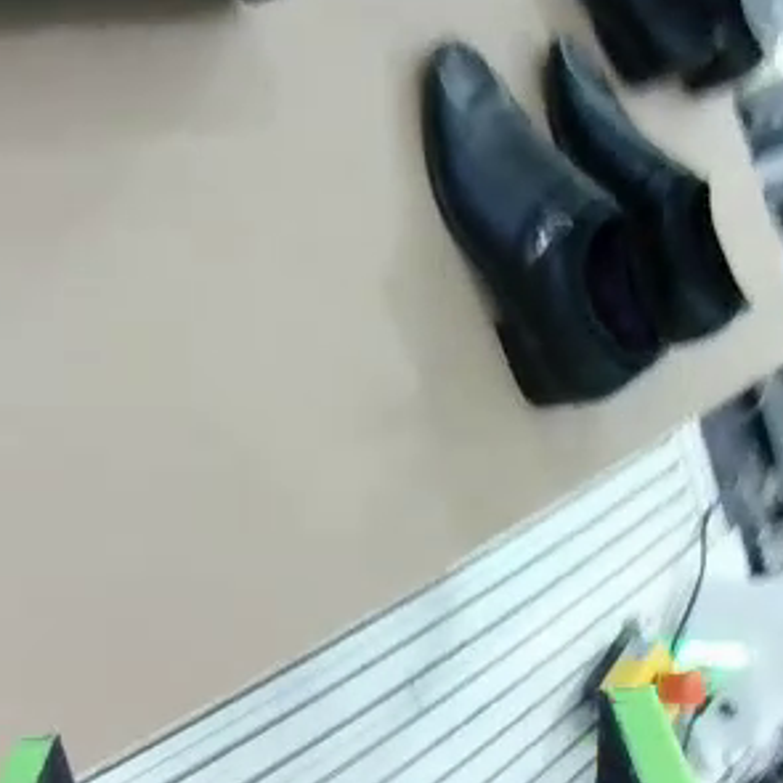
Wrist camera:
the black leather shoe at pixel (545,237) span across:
4.1 in
